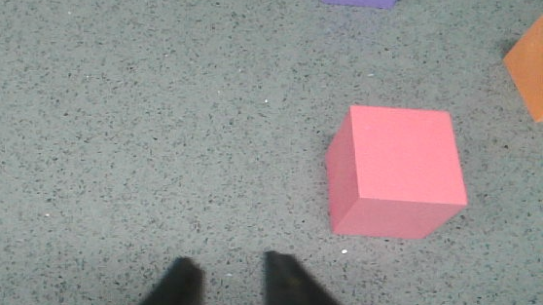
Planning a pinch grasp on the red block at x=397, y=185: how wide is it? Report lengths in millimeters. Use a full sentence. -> To grasp the red block at x=397, y=185, the gripper must open about 82 millimeters.
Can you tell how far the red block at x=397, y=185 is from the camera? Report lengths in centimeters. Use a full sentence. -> The distance between the lens and the red block at x=397, y=185 is 25.9 centimeters.
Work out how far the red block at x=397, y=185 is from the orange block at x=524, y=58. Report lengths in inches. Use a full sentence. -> The estimated distance from the orange block at x=524, y=58 to the red block at x=397, y=185 is 7.5 inches.
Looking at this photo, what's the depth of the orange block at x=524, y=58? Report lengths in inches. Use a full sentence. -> Along the camera's viewing axis, the orange block at x=524, y=58 is 14.3 inches out.
